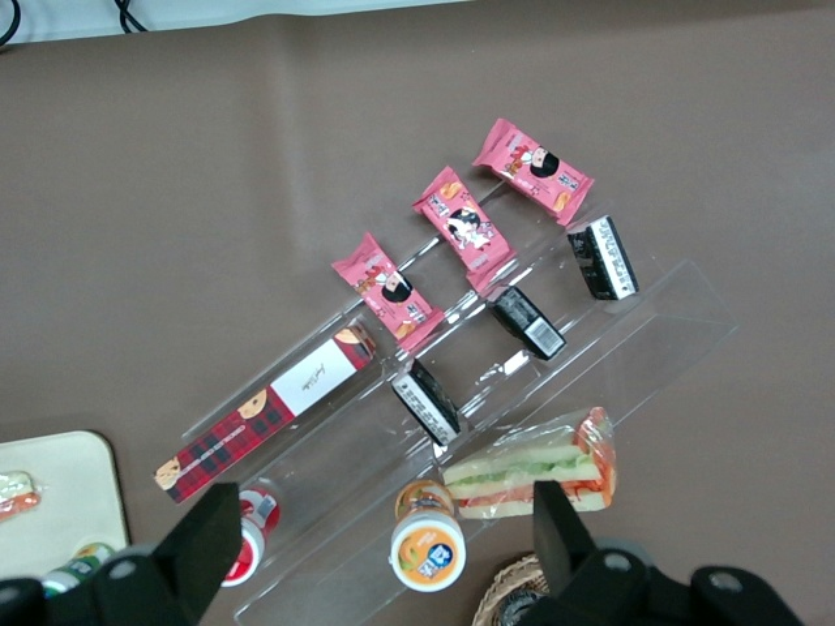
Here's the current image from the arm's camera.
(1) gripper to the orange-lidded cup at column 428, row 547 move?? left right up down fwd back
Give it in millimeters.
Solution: 13 to the right, 141 down, 191 forward
